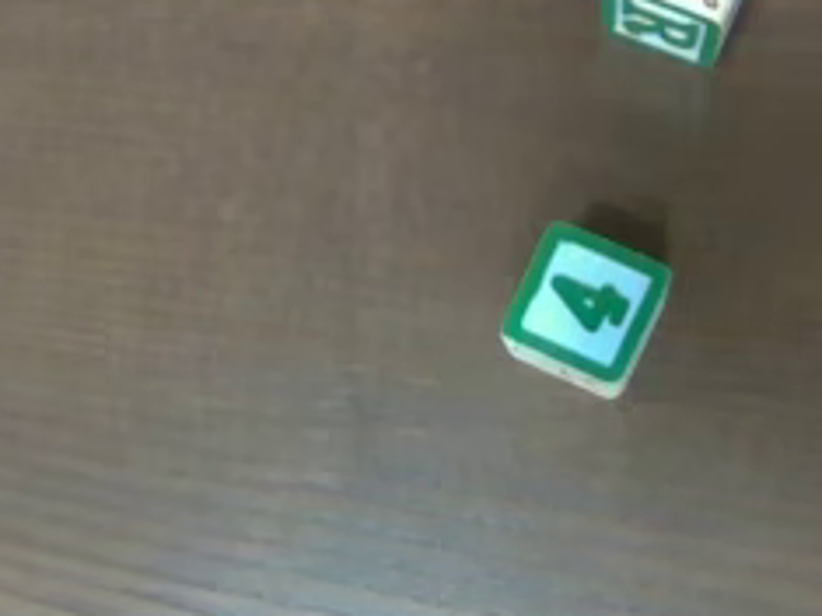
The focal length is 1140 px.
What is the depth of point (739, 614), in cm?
27.4
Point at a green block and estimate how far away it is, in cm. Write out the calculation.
Position in the image: (645, 22)
Edge pixels: (603, 6), (718, 49)
Apparent size = √((718 - 603)² + (49 - 6)²) = 123 px
Actual size ≈ 2.9 cm
Distance from the camera = focal length · actual size / apparent size = 1140 · 2.9 / 123 = 26.9 cm
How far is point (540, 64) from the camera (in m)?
0.291
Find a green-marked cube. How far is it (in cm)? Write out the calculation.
Position in the image: (592, 292)
Edge pixels: (556, 377), (614, 242)
Apparent size = √((614 - 556)² + (377 - 242)²) = 147 px
Actual size ≈ 3.3 cm
Distance from the camera = focal length · actual size / apparent size = 1140 · 3.3 / 147 = 25.6 cm
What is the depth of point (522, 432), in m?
0.284
